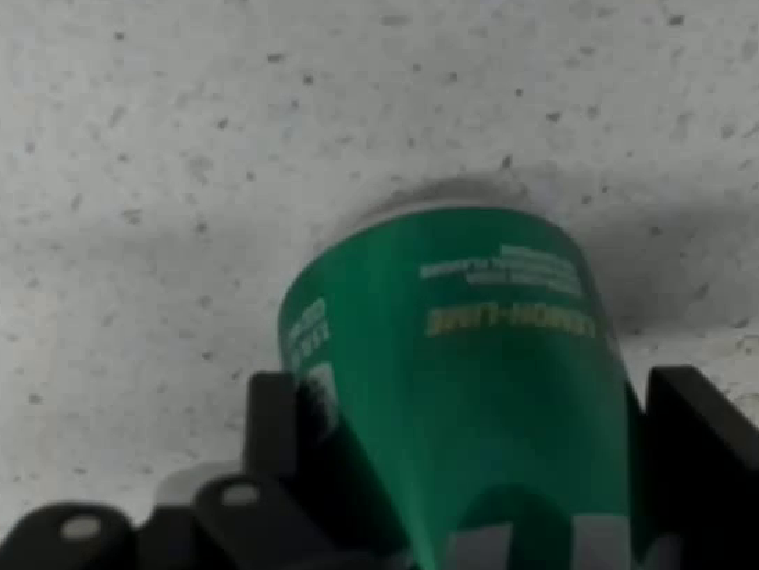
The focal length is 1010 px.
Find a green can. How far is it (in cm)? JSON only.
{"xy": [449, 352], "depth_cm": 14.6}
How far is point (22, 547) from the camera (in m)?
0.111
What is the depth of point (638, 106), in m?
0.170
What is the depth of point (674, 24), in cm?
16.0
